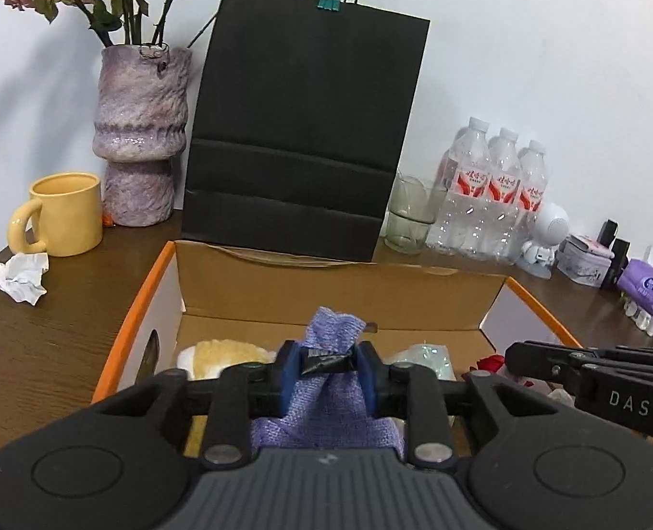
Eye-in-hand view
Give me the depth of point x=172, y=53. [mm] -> The camera is 349 mm from point x=172, y=53.
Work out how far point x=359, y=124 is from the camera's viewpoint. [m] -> 0.402 m.
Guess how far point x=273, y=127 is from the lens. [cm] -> That's 39.7 cm.
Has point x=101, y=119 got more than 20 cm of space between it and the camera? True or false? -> True.
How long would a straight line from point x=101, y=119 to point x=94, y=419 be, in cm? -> Around 43.2 cm.
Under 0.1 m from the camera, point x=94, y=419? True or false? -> True.
